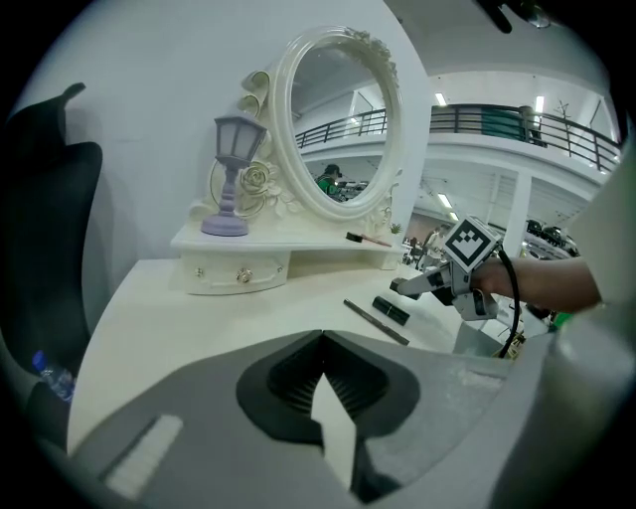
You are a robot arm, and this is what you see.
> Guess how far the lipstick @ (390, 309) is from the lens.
approximately 25.6 centimetres
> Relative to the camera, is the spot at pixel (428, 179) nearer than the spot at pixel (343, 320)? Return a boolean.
false
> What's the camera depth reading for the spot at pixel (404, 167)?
approximately 57.4 centimetres
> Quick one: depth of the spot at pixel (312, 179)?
approximately 33.9 centimetres
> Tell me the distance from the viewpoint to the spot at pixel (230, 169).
approximately 18.2 centimetres
